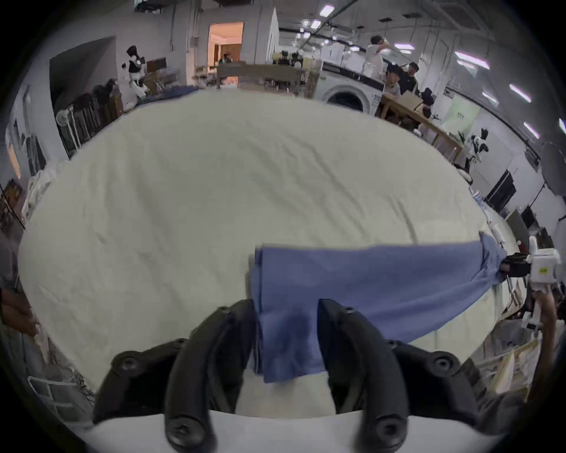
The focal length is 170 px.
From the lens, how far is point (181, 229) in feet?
0.539

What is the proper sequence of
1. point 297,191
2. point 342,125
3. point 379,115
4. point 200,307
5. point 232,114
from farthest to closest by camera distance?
1. point 379,115
2. point 342,125
3. point 232,114
4. point 297,191
5. point 200,307

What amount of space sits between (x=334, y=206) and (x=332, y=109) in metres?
0.726

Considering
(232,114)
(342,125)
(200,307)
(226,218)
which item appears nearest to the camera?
(200,307)

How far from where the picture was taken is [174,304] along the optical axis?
122 millimetres

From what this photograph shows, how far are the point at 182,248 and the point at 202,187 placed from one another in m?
0.091

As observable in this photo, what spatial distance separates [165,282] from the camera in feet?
0.431

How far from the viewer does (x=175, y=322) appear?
11.5cm

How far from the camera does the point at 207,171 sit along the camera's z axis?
0.737 ft

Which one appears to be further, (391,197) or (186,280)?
(391,197)

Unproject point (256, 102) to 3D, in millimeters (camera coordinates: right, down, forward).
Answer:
(-104, -486, 534)

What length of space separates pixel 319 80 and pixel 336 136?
109.2 cm

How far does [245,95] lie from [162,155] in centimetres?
62.5

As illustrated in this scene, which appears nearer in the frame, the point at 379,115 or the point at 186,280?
the point at 186,280

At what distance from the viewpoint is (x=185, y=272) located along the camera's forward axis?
0.462 ft

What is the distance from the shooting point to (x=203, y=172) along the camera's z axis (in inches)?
8.73

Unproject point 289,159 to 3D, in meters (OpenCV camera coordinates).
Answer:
(0.011, -0.116, 0.276)

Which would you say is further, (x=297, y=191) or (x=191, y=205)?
(x=297, y=191)

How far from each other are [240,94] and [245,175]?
28.67 inches

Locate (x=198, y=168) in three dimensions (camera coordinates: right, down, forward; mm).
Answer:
(-129, -89, 226)

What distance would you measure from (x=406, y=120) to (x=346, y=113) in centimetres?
208.9

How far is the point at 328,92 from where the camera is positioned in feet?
3.463

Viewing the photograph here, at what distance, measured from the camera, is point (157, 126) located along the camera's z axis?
318 millimetres
